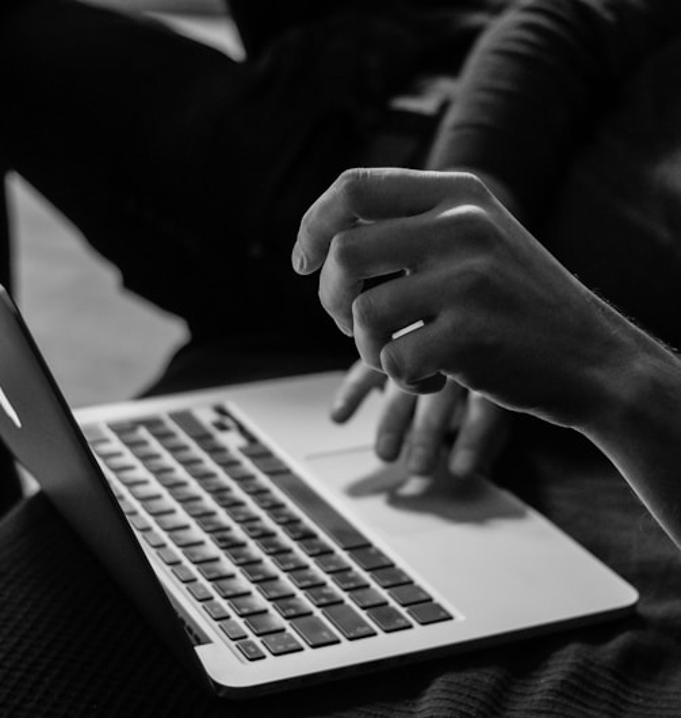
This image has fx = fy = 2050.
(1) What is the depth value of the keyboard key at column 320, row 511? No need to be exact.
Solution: 1.2 m
